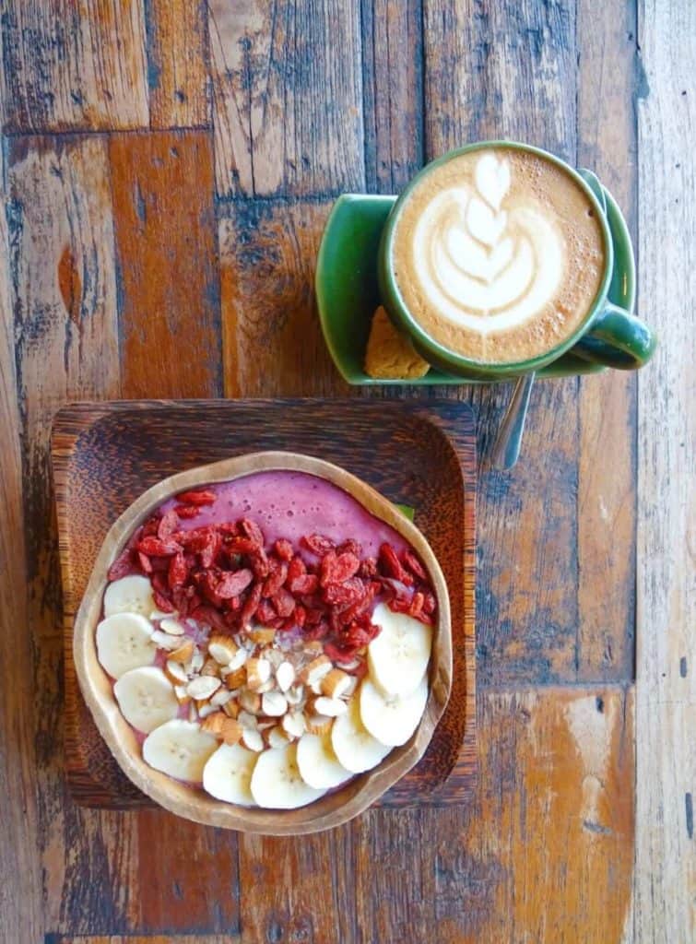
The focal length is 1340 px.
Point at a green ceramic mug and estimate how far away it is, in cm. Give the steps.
Position in the image: (578, 347)
Opposite edges: (380, 253), (654, 336)
Size in pixels = √((654 - 380)² + (336 - 253)²) = 286 px
Real size ≈ 11.1 cm
Distance from the camera = focal length × real size / size in pixels = 1340 × 11.1 / 286 = 52.0 cm
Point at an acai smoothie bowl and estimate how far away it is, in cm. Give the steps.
Position in the image: (264, 644)
Opposite edges: (198, 469), (332, 826)
Size in pixels = √((332 - 198)² + (826 - 469)²) = 381 px
Real size ≈ 15.5 cm
Distance from the camera = focal length × real size / size in pixels = 1340 × 15.5 / 381 = 54.5 cm
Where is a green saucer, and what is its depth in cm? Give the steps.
Position in the image: (363, 296)
Opposite edges: (315, 284), (632, 289)
Size in pixels = √((632 - 315)² + (289 - 284)²) = 317 px
Real size ≈ 13.3 cm
Distance from the camera = focal length × real size / size in pixels = 1340 × 13.3 / 317 = 56.2 cm
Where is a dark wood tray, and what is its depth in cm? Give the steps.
Position in the image: (233, 429)
Opposite edges: (55, 497), (471, 564)
Size in pixels = √((471 - 55)² + (564 - 497)²) = 421 px
Real size ≈ 18.3 cm
Distance from the camera = focal length × real size / size in pixels = 1340 × 18.3 / 421 = 58.2 cm
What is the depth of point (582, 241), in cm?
51.8
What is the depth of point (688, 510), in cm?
61.3
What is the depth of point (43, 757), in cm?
60.7
